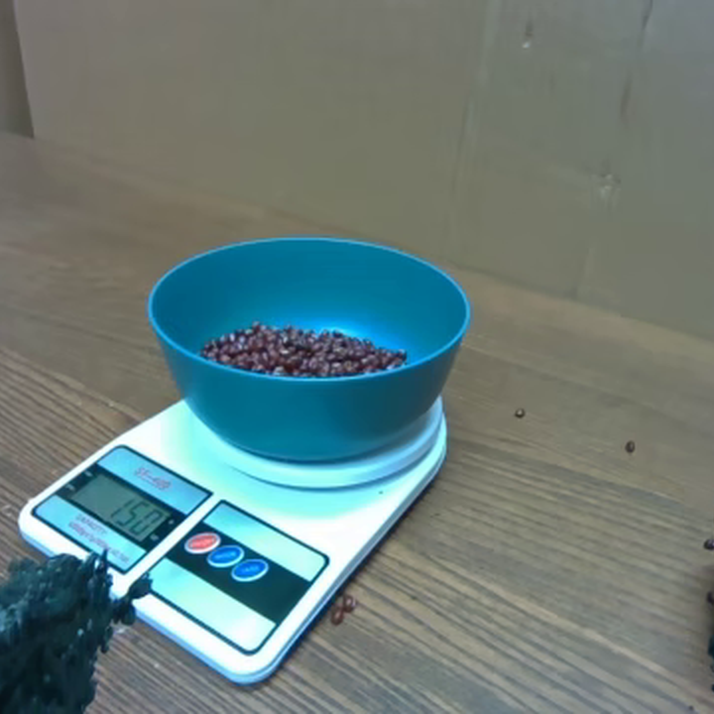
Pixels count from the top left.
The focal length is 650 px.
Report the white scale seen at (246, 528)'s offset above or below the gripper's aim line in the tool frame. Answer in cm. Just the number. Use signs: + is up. -13.3
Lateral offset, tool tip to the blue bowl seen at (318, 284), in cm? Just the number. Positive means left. 7.2
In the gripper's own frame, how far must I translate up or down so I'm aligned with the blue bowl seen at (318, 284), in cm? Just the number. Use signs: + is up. -6.3
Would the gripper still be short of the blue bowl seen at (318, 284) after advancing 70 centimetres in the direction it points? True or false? False.
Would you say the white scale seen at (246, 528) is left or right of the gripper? left
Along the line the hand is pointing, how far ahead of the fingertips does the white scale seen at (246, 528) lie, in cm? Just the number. 17.3
